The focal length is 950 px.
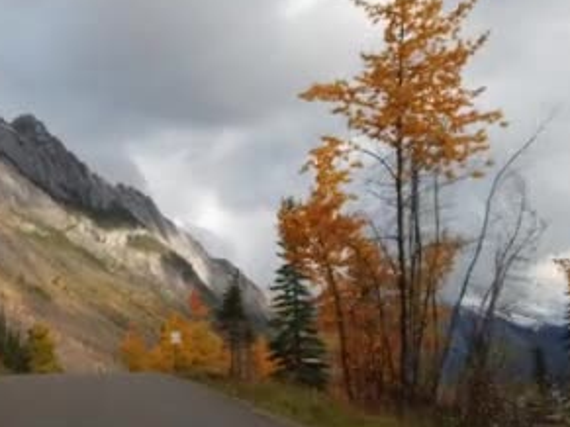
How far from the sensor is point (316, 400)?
22.9 metres

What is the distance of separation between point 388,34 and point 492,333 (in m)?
5.68

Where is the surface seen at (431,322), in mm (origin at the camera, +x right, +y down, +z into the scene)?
(3052, 2277, 20247)

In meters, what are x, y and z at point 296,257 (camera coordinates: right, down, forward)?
(0.32, 1.25, 27.00)

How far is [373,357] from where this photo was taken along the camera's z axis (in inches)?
1048

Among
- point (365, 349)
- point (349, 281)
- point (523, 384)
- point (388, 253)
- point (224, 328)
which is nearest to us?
point (523, 384)

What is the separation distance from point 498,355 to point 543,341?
33.9 m

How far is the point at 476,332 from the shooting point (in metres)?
16.9

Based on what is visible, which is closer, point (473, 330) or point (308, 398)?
point (473, 330)

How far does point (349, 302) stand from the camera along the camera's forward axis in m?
27.7

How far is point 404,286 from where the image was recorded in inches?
689

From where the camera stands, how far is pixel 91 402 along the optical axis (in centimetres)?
1983

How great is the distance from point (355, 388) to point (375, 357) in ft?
7.59

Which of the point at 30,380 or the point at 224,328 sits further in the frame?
the point at 224,328

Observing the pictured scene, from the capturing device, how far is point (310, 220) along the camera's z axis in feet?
81.0

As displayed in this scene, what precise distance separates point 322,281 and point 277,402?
4731 mm

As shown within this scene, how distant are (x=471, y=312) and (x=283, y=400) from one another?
727cm

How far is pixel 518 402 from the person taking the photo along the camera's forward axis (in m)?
14.6

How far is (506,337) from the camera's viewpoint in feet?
62.0

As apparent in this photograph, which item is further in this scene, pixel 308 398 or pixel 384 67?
pixel 308 398

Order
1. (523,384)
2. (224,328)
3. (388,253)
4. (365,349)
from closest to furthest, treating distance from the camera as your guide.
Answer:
(523,384) → (388,253) → (365,349) → (224,328)

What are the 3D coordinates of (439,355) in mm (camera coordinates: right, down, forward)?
(3058, 2829, 19272)

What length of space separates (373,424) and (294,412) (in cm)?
386
